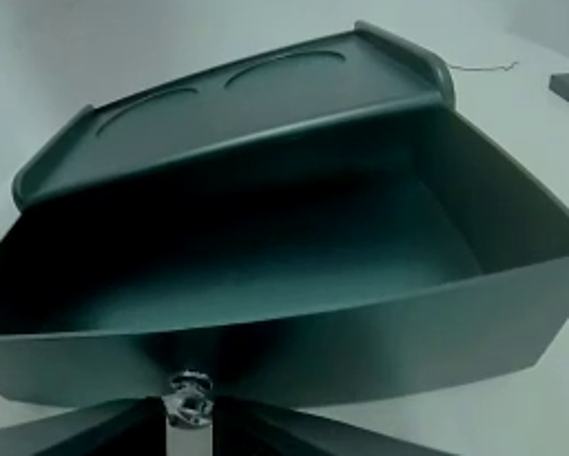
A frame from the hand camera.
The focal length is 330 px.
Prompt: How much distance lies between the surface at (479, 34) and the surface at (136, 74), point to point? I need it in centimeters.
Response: ~48.3 cm

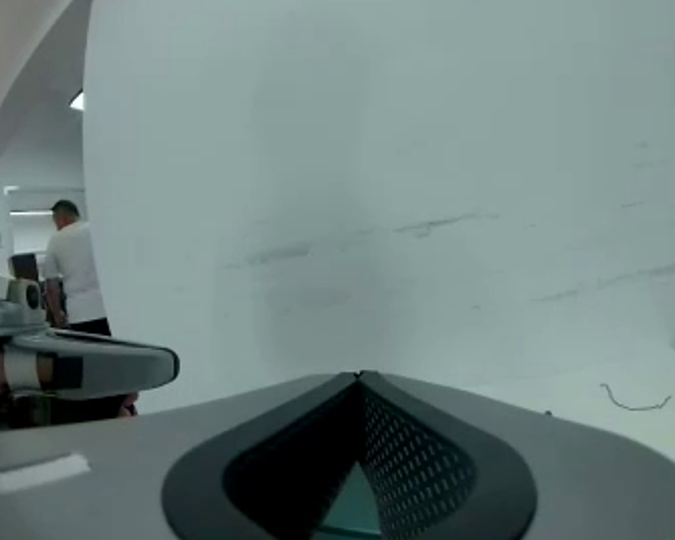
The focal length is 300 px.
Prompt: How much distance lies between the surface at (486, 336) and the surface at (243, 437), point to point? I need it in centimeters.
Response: ~48.4 cm

